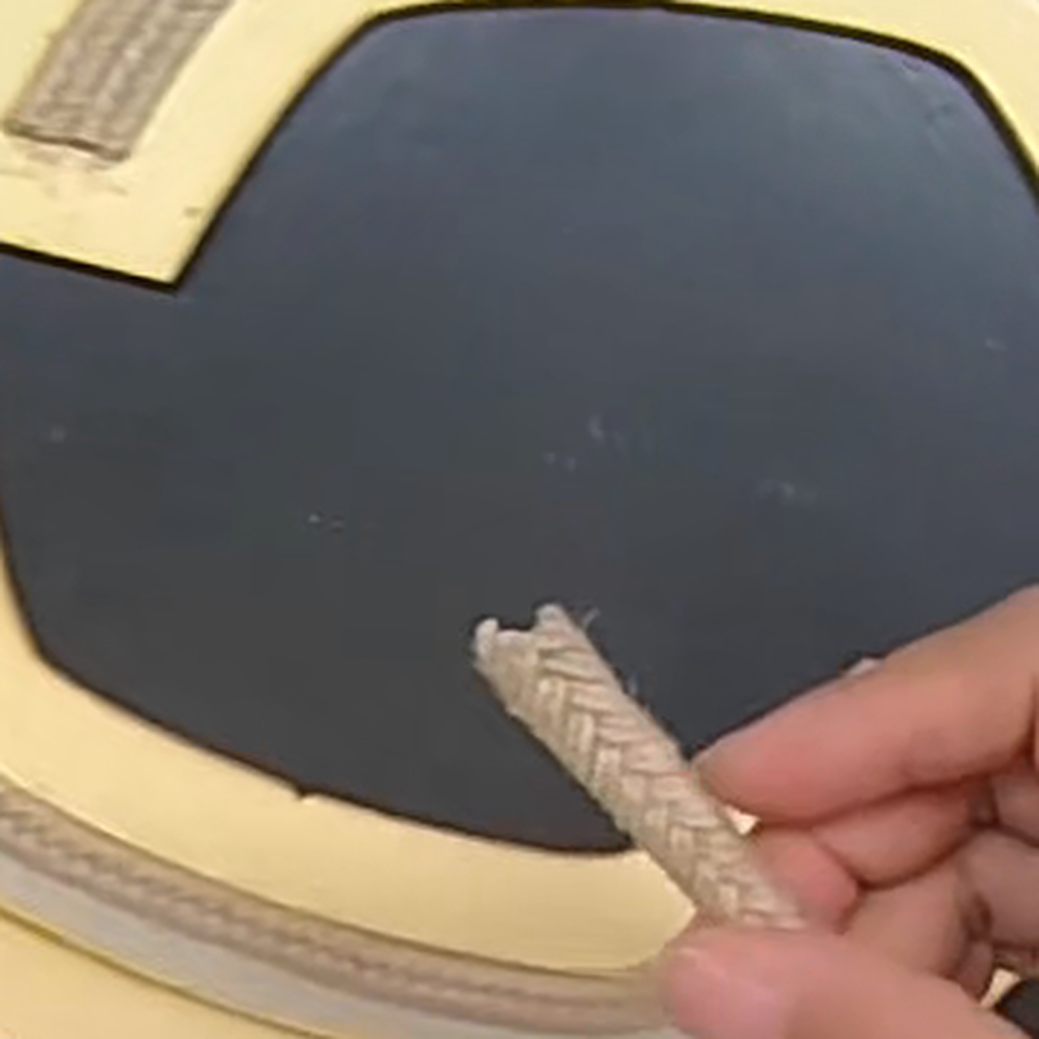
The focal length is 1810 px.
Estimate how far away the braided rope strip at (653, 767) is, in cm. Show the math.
Endpoints: (495, 619), (745, 925)
Physical size ~ 4.6 cm
Size in the image = sqrt((745 - 495)**2 + (925 - 619)**2) = 395 px
Depth = focal length * physical size / size in the image = 1810 * 4.6 / 395 = 21.1 cm
